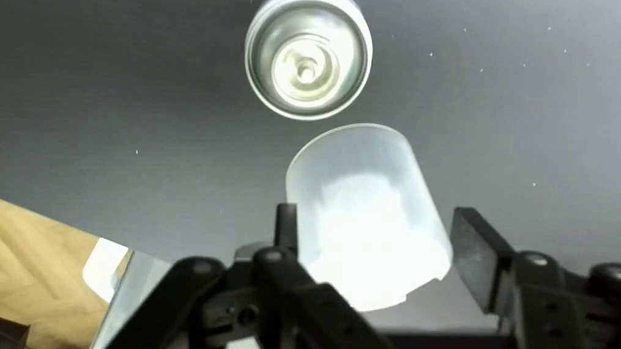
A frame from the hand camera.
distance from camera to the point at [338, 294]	9.8 cm
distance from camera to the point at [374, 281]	16.9 cm
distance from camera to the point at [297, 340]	9.8 cm
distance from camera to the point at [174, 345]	8.8 cm
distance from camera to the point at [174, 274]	11.0 cm
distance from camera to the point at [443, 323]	56.4 cm
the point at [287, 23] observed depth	19.7 cm
